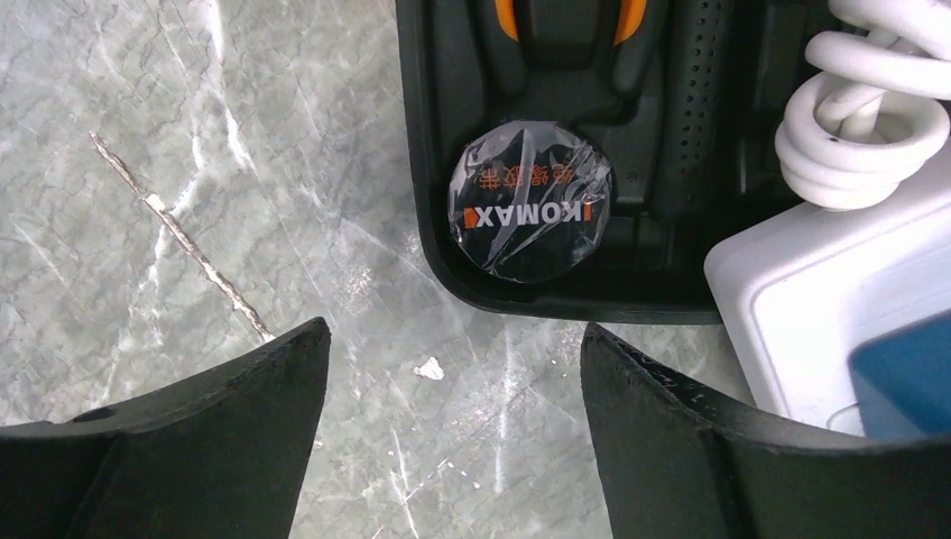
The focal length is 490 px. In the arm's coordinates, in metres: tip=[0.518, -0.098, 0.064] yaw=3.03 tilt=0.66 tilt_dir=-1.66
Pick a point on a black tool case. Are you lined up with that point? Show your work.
Black tool case: at (682, 129)
Going straight down, the gripper lands at: (461, 288)
Gap right in the picture: about 0.072 m
Gap up in the picture: about 0.061 m
Picture right, in the arm's axes = (cos(yaw), sin(yaw)) = (cos(3.03), sin(3.03)) = (-0.994, 0.111)
Picture up, in the arm's axes = (-sin(yaw), cos(yaw)) = (-0.111, -0.994)
Move = gap right * picture right + gap up * picture up = 0.072 * (-0.994, 0.111) + 0.061 * (-0.111, -0.994) = (-0.078, -0.053) m
New position = tip + move = (0.518, -0.098) + (-0.078, -0.053) = (0.440, -0.151) m
Length of the move = sqrt((-0.078)^2 + (-0.053)^2) = 0.094 m
Lined up (within 0.02 m)? 0.094 >= 0.02, so no
